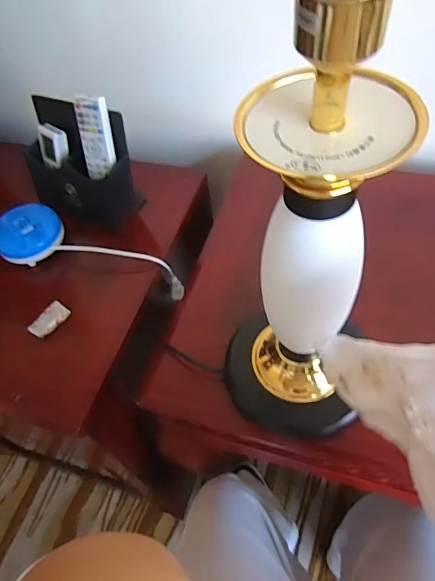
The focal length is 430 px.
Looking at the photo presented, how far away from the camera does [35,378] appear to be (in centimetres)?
54.9

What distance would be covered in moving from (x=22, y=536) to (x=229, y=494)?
0.79m

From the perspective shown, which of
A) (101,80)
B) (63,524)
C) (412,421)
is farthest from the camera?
(63,524)

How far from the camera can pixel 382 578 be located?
0.60 m

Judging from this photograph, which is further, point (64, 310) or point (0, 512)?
point (0, 512)

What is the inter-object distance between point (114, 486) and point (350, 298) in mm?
1033

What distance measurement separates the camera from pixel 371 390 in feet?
0.89

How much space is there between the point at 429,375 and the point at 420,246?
16.03 inches

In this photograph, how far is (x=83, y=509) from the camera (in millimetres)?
1153

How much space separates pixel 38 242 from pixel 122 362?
22.7 centimetres

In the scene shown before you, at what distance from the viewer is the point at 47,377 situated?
21.59 inches

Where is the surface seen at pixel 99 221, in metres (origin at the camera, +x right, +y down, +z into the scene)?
(-0.190, -0.110, 0.702)

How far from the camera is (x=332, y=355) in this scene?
11.39 inches

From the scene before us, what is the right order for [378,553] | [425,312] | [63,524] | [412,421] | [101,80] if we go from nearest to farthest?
1. [412,421]
2. [425,312]
3. [378,553]
4. [101,80]
5. [63,524]

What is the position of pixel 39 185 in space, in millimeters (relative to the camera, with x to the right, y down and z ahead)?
(-299, -176, 733)

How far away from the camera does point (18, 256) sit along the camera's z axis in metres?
0.66

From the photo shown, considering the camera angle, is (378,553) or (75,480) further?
(75,480)

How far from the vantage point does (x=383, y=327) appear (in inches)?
21.17

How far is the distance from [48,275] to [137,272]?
0.14 metres

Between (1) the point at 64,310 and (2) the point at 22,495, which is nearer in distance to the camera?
(1) the point at 64,310

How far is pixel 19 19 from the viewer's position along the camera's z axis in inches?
30.69

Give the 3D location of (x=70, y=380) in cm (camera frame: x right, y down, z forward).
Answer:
(-18.9, 11.5, 55.2)

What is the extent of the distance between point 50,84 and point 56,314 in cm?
48.7
